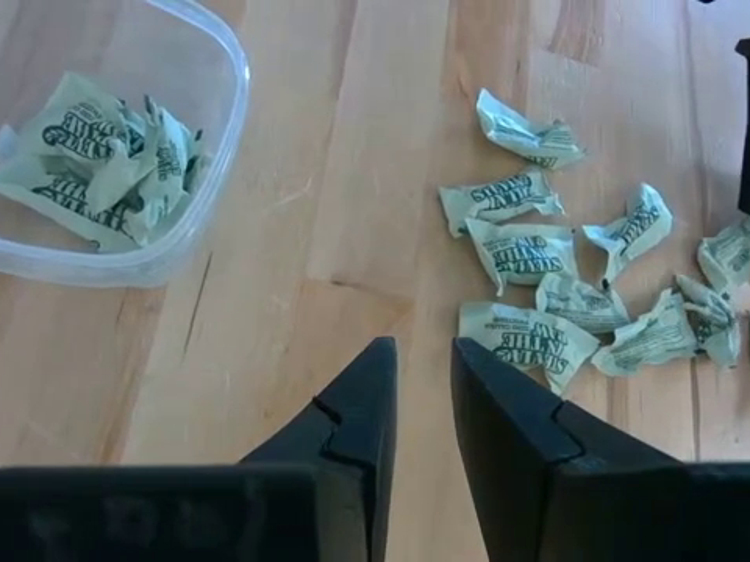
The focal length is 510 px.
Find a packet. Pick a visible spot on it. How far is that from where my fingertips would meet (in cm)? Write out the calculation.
Where the fingertips would meet: pixel (435, 367), depth ≈ 10.9 cm
Packet: pixel (533, 337), depth ≈ 19.2 cm
Ahead = object depth − fingertip depth = 19.2 − 10.9 = 8.3 cm
Right of the fingertips ≈ 4.5 cm
Down from the fingertips ≈ 0.3 cm
Distance = √(ahead² + right² + down²) = √(8.3² + 4.5² + 0.3²) = 9.4 cm
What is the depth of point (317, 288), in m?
0.19
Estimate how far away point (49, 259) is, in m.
0.12
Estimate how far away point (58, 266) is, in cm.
12.1
